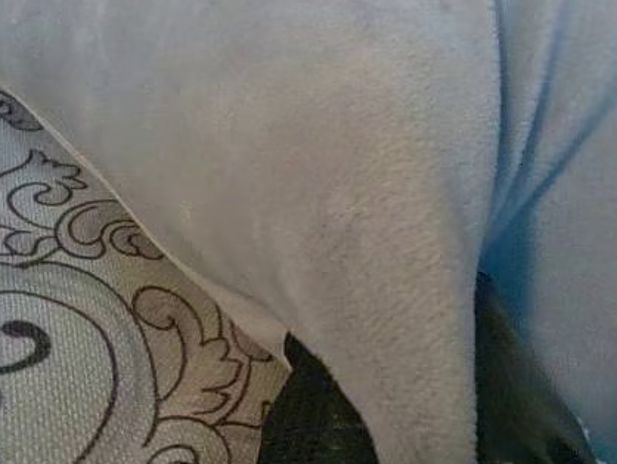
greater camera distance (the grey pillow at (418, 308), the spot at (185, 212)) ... The spot at (185, 212)
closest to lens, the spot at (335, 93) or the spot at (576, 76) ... The spot at (335, 93)
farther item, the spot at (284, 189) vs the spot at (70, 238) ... The spot at (70, 238)
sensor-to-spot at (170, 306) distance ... 11.6 cm
